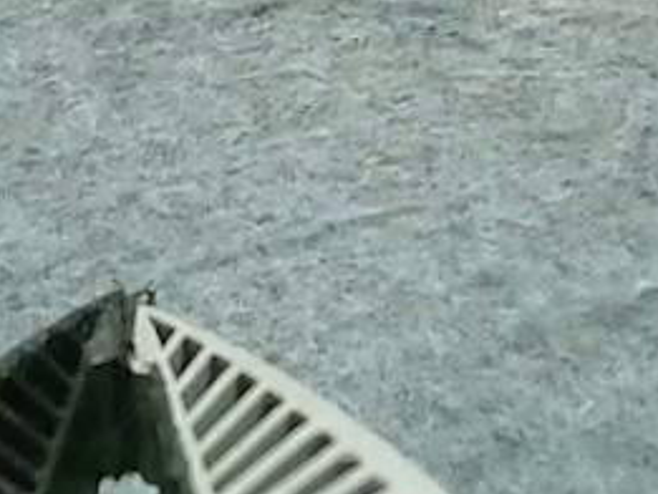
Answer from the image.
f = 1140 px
Looking at this photo, what's the depth of the spot at pixel (359, 364)?
A. 46 cm
B. 30 cm
C. 19 cm
D. 72 cm
Answer: C
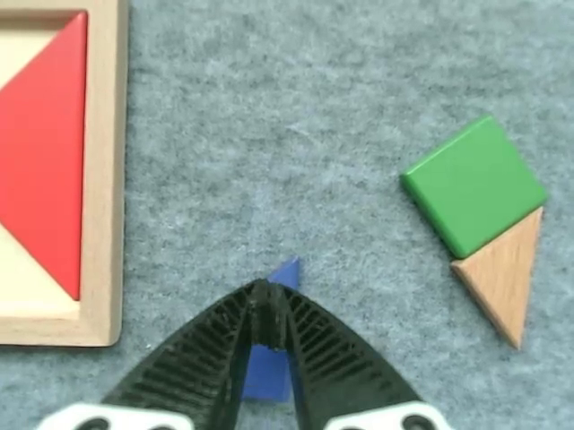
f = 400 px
Looking at this photo, what's the depth of the spot at pixel (311, 124)?
A. 14 cm
B. 7 cm
Answer: A
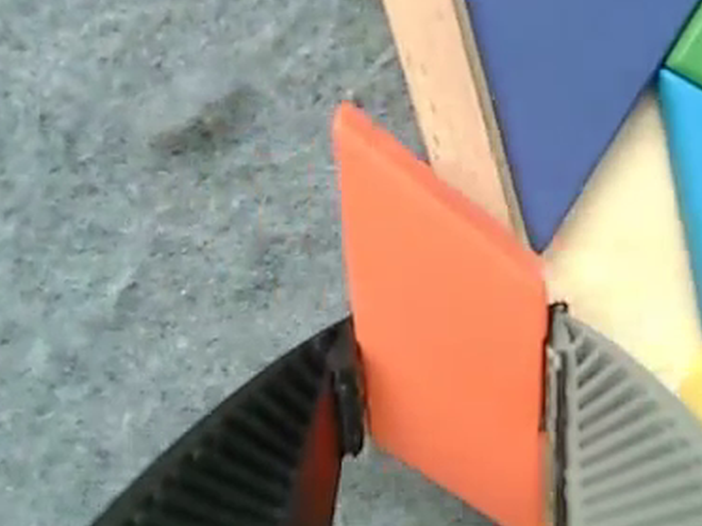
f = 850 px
Looking at this photo, what's the depth of the spot at pixel (287, 112)?
A. 13 cm
B. 27 cm
Answer: A
